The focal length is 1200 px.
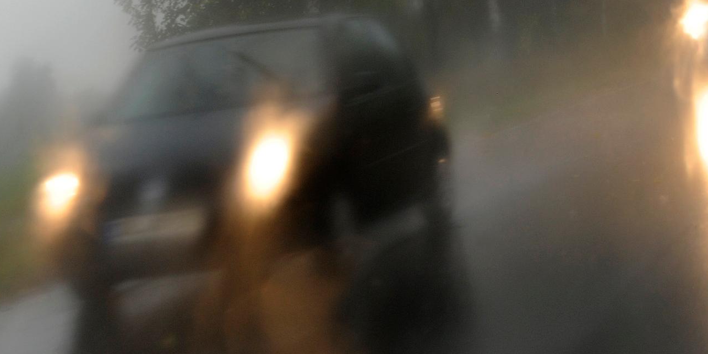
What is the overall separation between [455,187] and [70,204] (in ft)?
15.6

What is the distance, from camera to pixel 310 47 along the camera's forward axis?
28.1 ft

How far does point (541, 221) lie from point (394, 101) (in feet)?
4.74

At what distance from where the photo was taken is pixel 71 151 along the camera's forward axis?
8.07 metres

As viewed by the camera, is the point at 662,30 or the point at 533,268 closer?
the point at 533,268

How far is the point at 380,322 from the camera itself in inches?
255

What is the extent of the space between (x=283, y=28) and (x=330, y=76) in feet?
2.07

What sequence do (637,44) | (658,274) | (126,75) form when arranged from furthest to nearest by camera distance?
(637,44) → (126,75) → (658,274)

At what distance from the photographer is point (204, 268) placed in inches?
287

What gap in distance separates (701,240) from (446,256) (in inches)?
66.4

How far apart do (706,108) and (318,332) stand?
10.5 metres

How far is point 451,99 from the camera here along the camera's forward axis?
2221cm

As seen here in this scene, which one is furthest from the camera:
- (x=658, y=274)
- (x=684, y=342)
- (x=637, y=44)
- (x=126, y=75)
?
(x=637, y=44)

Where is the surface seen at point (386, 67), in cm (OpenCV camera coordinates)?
(26, -86, 946)

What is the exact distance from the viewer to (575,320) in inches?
241

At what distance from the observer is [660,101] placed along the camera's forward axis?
17.4 meters

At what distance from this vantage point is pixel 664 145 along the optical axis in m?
12.4

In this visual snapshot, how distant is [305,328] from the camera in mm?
6544

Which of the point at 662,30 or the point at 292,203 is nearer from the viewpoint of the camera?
the point at 292,203

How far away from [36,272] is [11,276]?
19cm

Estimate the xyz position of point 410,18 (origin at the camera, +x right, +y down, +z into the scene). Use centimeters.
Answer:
(156, -438, 3318)

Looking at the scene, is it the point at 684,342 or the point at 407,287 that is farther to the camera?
the point at 407,287

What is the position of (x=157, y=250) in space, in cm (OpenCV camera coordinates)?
(-117, 44, 732)
